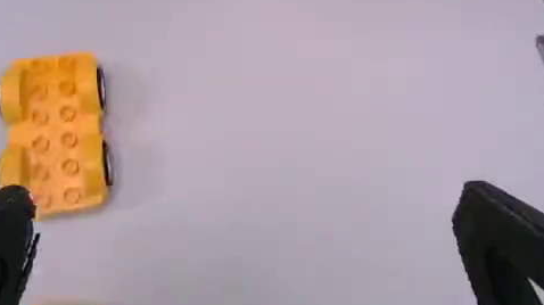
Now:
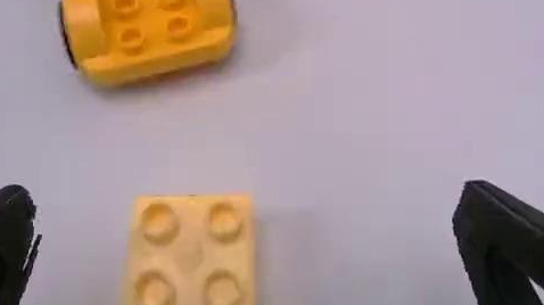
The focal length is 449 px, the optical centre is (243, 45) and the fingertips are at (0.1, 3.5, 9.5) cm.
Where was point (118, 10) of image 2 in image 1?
[35, 173]
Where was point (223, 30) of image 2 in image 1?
[97, 197]
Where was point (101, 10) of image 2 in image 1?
[23, 175]
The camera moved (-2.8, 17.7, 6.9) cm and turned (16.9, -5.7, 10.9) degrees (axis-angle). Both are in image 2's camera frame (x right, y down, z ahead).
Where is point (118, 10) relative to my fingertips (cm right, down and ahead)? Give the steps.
Same point in image 1: (35, 173)
Lens distortion: small
Corrected for the turn = (35, 173) rotated by (-16.9, 5.7, -10.9) degrees = (104, 364)
Disparity in y = 364 - 10 = 354 px
Pixels from centre = 364 - 45 = 319 px
Depth = (focal length * move down - pixels from centre * move ahead) / disparity = (449 * 17.7 - 319 * 6.9) / 354 = (7947.3 - 2201.1) / 354 = 5746.2 / 354 = 16.2 cm
Right of the camera = (x - centre x) * depth / focal length = (118 - 243) * 16.2 / 449 = -4.5 cm
Down from the camera = (y - centre y) * depth / focal length = (10 - 45) * 16.2 / 449 = -1.3 cm
From the fingertips = (right, down, depth) - fingertips = (-4.5, -1.3, 16.2) - (0.1, 3.5, 9.5) = (-4.6, -4.8, 6.7) cm
Is that point where the fingertips would close? no
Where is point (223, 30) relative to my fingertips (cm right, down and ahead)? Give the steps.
Same point in image 1: (97, 197)
Lens distortion: small
Corrected for the turn = (97, 197) rotated by (-16.9, 5.7, -10.9) degrees = (174, 385)
Disparity in y = 385 - 30 = 355 px
Pixels from centre = 385 - 45 = 340 px
Depth = (focal length * move down - pixels from centre * move ahead) / disparity = (449 * 17.7 - 340 * 6.9) / 355 = (7947.3 - 2346) / 355 = 5601.3 / 355 = 15.8 cm
Right of the camera = (x - centre x) * depth / focal length = (223 - 243) * 15.8 / 449 = -0.7 cm
Down from the camera = (y - centre y) * depth / focal length = (30 - 45) * 15.8 / 449 = -0.5 cm
From the fingertips = (right, down, depth) - fingertips = (-0.7, -0.5, 15.8) - (0.1, 3.5, 9.5) = (-0.8, -4.0, 6.3) cm
Is that point where the fingertips would close? no
